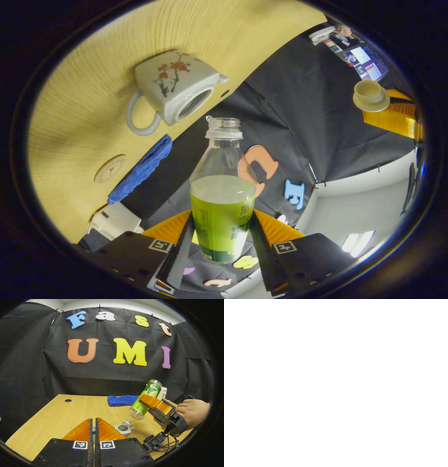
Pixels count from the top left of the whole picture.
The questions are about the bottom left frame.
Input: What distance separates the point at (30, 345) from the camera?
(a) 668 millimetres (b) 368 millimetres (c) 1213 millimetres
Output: (b) 368 millimetres
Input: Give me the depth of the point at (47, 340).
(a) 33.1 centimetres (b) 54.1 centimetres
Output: (b) 54.1 centimetres
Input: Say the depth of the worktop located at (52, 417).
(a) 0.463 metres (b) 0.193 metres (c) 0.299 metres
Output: (c) 0.299 metres
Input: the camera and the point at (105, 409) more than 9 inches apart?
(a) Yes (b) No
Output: (a) Yes
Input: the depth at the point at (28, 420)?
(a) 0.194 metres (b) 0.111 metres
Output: (a) 0.194 metres
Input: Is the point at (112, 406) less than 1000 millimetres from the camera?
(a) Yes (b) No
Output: (a) Yes
